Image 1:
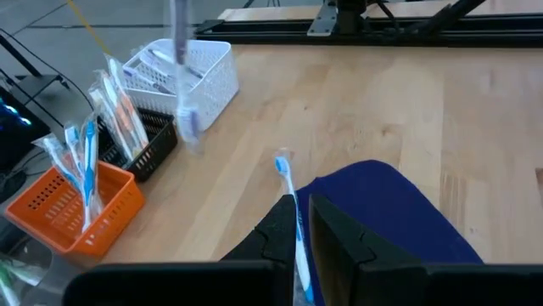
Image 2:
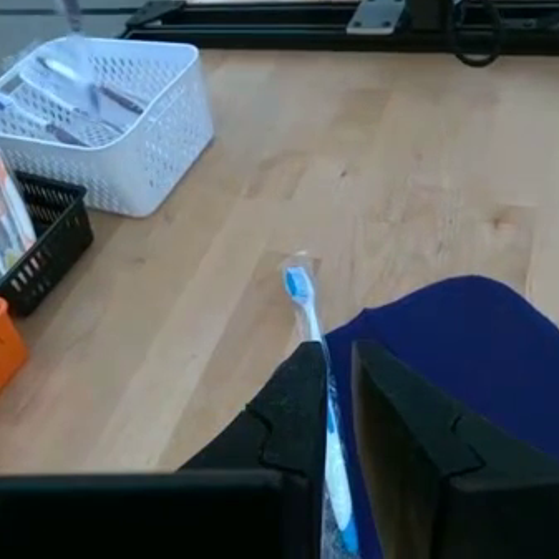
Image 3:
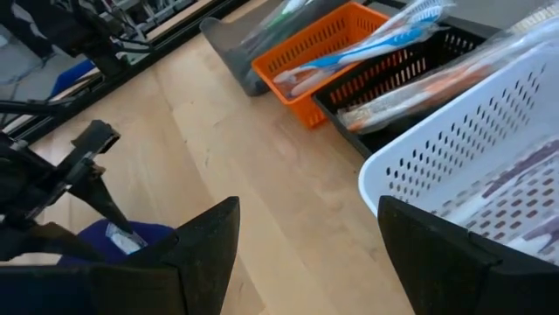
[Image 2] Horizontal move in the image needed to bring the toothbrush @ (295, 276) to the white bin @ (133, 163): left.
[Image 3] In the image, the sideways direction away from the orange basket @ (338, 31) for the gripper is left.
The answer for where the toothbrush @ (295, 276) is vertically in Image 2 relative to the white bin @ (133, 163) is down.
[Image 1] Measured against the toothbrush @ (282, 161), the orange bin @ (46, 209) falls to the left in the image.
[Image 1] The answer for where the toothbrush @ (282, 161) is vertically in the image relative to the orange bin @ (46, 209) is up.
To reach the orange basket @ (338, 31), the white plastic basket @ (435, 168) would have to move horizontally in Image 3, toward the left.
